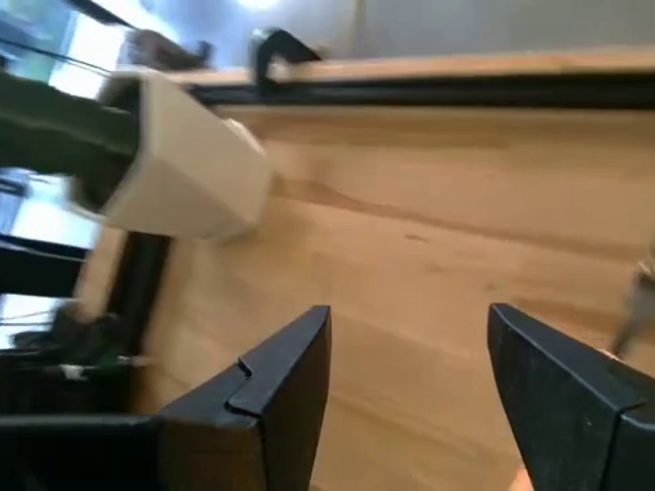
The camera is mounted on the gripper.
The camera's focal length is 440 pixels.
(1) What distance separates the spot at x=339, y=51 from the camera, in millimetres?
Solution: Approx. 1720 millimetres.
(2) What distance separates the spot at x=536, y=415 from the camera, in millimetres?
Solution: Approx. 78 millimetres.
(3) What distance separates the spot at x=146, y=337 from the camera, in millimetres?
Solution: Approx. 547 millimetres.
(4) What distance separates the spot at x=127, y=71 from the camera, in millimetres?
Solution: Approx. 385 millimetres.
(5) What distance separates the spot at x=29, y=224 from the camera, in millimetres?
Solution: Approx. 2515 millimetres.
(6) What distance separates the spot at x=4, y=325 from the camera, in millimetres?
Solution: Approx. 772 millimetres.
